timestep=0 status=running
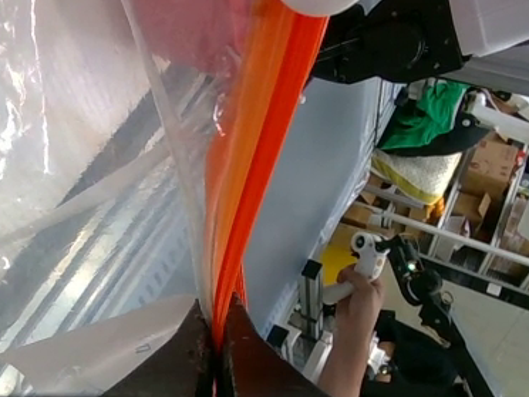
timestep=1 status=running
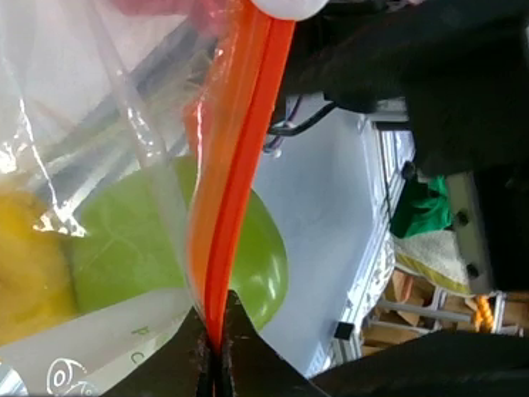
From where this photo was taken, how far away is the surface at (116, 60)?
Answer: 358 millimetres
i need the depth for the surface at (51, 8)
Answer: 309 millimetres
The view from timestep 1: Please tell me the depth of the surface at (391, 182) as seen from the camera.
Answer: 1066 millimetres
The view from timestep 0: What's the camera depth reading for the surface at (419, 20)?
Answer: 401 millimetres
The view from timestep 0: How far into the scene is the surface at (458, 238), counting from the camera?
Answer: 4342 millimetres
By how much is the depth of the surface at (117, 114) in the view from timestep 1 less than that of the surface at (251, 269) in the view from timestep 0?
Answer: 268 millimetres
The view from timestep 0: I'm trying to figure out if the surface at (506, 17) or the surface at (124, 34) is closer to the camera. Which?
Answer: the surface at (124, 34)
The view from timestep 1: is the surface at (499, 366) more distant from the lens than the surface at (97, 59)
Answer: no
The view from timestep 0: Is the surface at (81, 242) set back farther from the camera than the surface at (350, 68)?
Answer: no
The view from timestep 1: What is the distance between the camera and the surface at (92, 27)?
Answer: 338 millimetres
